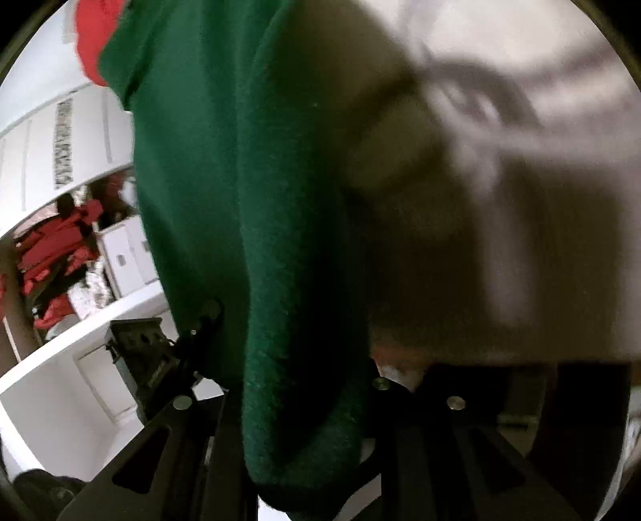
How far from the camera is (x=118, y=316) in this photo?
50.45 inches

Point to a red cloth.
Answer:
(93, 36)

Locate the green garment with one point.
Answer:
(248, 209)
